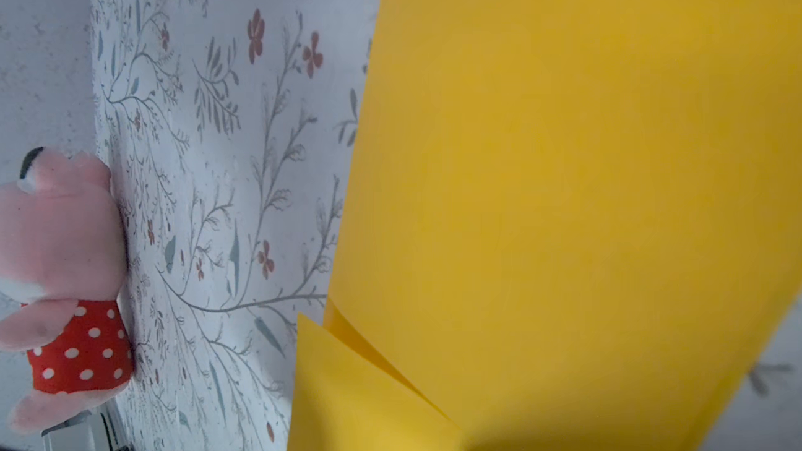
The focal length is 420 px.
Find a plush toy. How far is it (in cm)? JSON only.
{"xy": [47, 228], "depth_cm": 30.2}
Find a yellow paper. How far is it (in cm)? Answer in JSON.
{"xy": [645, 91], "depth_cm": 6.3}
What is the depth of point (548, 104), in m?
0.07
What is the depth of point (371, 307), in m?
0.12
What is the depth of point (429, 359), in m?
0.10
